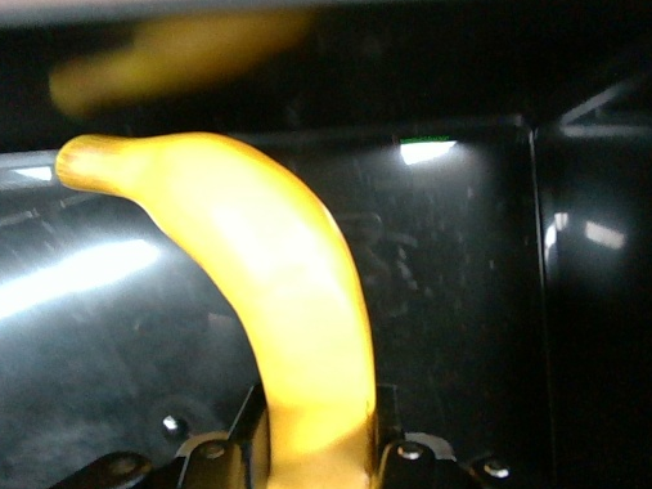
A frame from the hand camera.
The distance from the camera to the banana at x=280, y=317 minus the distance to pixel x=484, y=483 comes out to 0.030m.
The distance from the camera to pixel x=479, y=313 minus the distance to pixel x=221, y=279 comes out to 0.054m.
The distance from the camera to pixel x=405, y=170 minus the distance to pixel x=176, y=223 comes out to 0.053m.
The distance between the camera and pixel x=239, y=129 comes out to 0.185m.
